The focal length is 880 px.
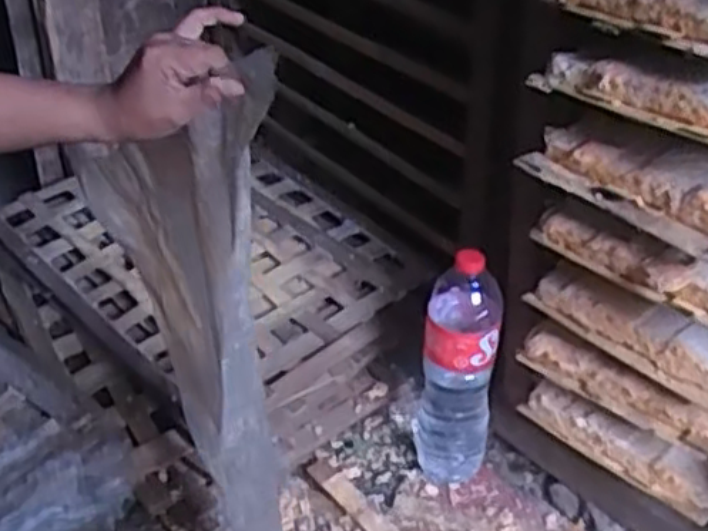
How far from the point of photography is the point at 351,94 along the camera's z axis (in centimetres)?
133.3

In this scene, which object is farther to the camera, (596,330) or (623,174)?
(596,330)

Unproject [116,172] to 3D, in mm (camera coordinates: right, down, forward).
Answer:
(-248, -96, 907)

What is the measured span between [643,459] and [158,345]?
57.4cm

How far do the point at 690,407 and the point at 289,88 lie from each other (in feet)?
2.514

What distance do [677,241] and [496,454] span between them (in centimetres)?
48.8

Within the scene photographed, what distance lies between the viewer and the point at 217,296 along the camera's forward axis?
631 mm

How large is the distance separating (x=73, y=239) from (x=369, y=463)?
53.7 cm

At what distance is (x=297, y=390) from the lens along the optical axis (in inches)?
43.22

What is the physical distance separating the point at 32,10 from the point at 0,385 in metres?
0.658

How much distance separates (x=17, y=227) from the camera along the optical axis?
1351mm

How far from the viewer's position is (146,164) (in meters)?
0.880

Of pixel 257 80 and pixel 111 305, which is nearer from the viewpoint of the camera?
pixel 257 80

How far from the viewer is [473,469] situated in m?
1.124

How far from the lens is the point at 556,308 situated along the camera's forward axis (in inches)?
36.07

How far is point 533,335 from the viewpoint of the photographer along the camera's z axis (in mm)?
977

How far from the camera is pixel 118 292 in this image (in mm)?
1181

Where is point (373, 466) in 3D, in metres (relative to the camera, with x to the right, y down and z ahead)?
(0.024, 0.255, 1.141)

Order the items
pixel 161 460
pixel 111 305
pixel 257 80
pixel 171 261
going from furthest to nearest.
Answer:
pixel 111 305, pixel 161 460, pixel 171 261, pixel 257 80

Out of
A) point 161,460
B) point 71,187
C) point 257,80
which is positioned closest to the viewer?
point 257,80

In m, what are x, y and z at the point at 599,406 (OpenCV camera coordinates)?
(0.254, 0.146, 0.944)

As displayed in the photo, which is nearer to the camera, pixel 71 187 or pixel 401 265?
pixel 401 265

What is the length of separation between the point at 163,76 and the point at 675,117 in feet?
1.348
